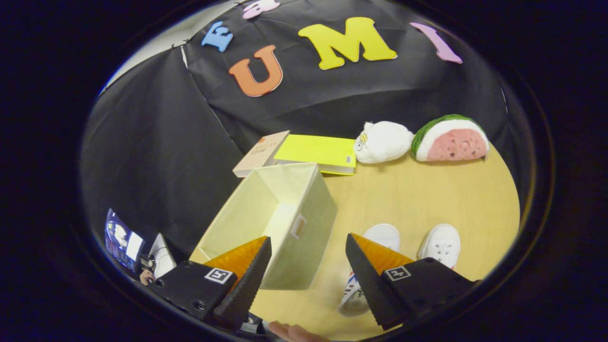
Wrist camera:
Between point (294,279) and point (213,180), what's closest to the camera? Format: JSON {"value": "point (294,279)"}
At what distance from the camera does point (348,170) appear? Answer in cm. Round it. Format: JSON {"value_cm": 46}
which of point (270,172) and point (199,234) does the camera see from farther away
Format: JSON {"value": "point (199,234)"}
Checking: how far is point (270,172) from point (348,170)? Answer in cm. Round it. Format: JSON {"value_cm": 23}
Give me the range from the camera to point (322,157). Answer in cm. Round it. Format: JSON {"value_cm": 48}
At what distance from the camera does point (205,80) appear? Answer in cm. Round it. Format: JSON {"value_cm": 54}
